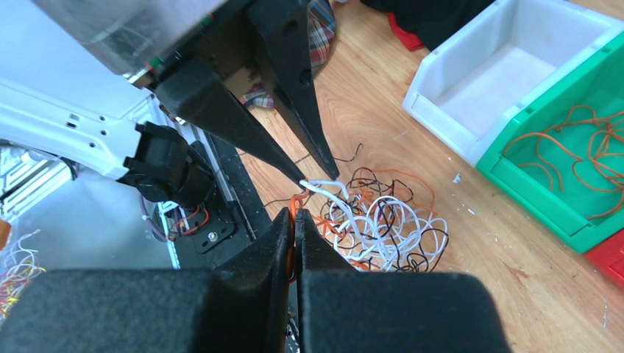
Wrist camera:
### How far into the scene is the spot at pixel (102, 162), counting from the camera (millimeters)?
357 millimeters

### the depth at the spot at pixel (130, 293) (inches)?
1.3 inches

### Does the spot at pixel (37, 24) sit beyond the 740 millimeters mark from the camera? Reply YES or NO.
NO

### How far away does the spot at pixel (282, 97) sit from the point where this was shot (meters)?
0.159 meters

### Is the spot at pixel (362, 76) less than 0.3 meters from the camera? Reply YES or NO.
NO

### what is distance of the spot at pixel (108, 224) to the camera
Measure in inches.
22.3 inches

